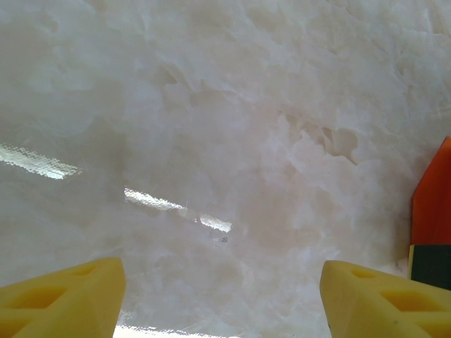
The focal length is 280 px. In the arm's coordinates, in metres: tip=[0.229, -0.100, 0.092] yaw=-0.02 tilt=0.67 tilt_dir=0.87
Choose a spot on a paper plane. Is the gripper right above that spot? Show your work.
Paper plane: at (431, 204)
Spot straight below the gripper: (160, 233)
Gap right in the image ≈ 0.254 m
Gap up in the image ≈ 0.013 m
Image right, in the arm's axes = (cos(yaw), sin(yaw)) = (cos(-0.02), sin(-0.02)) = (1.000, -0.020)
Image up, in the arm's axes = (-sin(yaw), cos(yaw)) = (0.020, 1.000)
Move = gap right * image right + gap up * image up = 0.254 * (1.000, -0.020) + 0.013 * (0.020, 1.000) = (0.254, 0.008) m
New position = tip + move = (0.229, -0.100) + (0.254, 0.008) = (0.483, -0.092) m
Distance to move = sqrt(0.254^2 + 0.008^2) = 0.254 m
Lined up (within 0.02 m)? 0.254 >= 0.02, so no
